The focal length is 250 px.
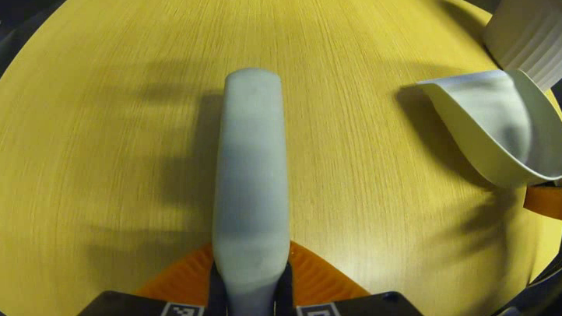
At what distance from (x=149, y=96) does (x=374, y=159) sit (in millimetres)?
203

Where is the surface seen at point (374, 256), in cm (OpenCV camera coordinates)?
(7.3, 8.6, 16.8)

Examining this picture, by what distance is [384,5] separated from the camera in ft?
0.99

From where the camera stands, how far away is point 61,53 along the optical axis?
193mm

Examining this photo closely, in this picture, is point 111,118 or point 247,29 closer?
point 111,118

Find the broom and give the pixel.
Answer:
(251,173)

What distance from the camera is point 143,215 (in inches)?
6.10

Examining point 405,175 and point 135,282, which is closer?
point 135,282

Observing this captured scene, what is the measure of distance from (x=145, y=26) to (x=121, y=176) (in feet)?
0.68

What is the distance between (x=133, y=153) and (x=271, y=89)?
0.398ft

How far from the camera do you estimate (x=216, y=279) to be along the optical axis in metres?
0.10

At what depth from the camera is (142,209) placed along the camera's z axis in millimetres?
156

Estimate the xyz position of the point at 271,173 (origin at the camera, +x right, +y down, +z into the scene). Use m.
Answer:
(-0.005, 0.009, 0.120)

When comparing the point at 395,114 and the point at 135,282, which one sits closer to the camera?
the point at 135,282

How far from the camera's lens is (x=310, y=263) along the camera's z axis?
0.12 m

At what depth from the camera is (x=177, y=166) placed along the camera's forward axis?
0.567 ft

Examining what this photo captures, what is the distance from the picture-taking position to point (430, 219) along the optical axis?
0.18 meters

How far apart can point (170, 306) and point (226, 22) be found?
0.952 feet
